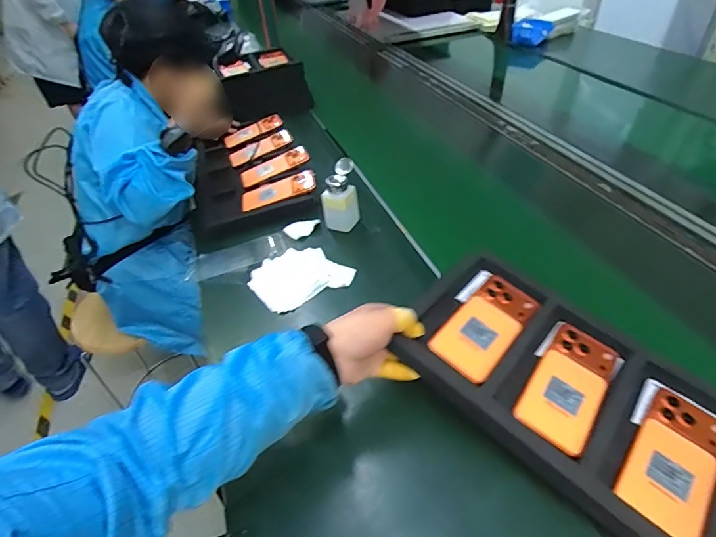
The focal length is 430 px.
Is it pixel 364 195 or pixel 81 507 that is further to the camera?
pixel 364 195

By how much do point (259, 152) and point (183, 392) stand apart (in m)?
0.741

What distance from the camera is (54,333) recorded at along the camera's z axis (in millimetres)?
1382

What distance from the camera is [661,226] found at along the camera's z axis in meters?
0.799

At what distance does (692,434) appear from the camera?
46.4 cm

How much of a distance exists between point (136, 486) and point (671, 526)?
0.482m

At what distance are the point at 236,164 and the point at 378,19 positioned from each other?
1398 mm

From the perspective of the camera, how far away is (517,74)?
1.841m

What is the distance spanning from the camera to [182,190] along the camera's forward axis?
2.718 feet

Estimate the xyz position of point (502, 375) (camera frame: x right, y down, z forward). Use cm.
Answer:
(16.2, 12.0, 47.7)

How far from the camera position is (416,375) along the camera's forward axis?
0.507 m

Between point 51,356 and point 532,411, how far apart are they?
1.506m

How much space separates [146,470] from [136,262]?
27.50 inches

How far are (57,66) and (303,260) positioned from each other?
213.8 cm

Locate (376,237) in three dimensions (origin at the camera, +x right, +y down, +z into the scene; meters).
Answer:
(0.035, -0.060, 0.823)

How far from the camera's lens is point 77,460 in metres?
0.325

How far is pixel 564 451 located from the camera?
17.29 inches

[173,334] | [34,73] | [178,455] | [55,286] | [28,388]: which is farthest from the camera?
[34,73]

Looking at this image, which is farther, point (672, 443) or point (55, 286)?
point (55, 286)

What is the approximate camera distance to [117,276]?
97.7 centimetres

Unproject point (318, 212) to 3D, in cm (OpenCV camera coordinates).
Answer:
(-7.9, -11.3, 86.3)

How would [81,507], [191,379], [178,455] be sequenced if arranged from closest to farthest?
[81,507], [178,455], [191,379]

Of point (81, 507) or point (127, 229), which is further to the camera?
point (127, 229)
